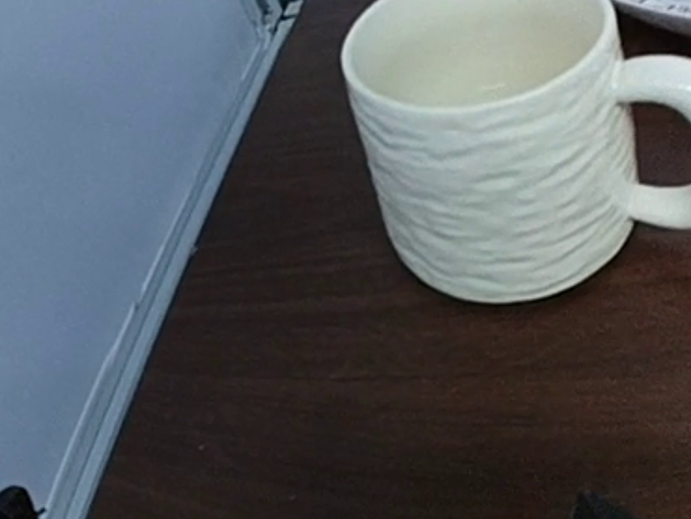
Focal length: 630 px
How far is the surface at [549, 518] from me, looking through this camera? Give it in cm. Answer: 16.8 centimeters from the camera.
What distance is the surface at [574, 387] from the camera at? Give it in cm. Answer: The depth is 19.1 centimeters.
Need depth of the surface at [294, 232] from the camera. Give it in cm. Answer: I'd say 28.1 centimeters.
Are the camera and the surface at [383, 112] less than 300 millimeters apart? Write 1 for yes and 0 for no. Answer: 1
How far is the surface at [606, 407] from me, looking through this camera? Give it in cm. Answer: About 18.3 centimeters.
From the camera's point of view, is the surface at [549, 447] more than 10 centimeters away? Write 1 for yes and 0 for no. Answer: 1
